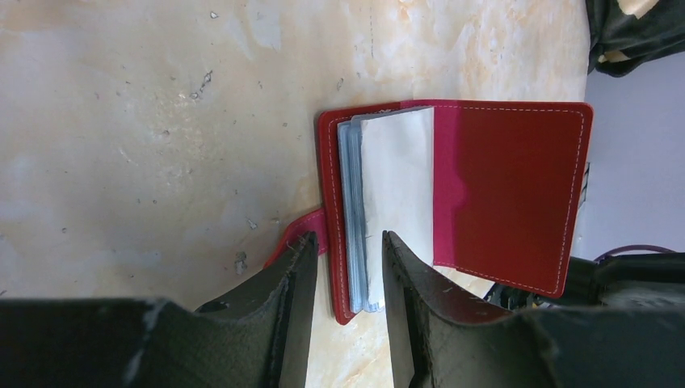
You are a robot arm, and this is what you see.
(1) How far is the surface at (134, 288) from where the picture was taken?
Solution: 0.104 m.
(2) Is the surface at (324, 336) or the surface at (24, 118) the nearer one?
Solution: The surface at (24, 118).
(3) What is the depth separation between the surface at (390, 52) and the surface at (536, 27), the farther of the two?
Solution: 0.151 m.
(4) Is the surface at (649, 143) at less than 1 m from the camera? (Y/N)
Solution: Y.
(5) What's the as-the-crow-flies distance from the surface at (52, 141) to the surface at (324, 336)?
Solution: 0.134 m.
(6) Guess how far the surface at (52, 141) is from the lens.
Solution: 0.085 m.
(7) How long would a straight line from the surface at (134, 288) to the surface at (24, 118) be?
Solution: 0.053 m.
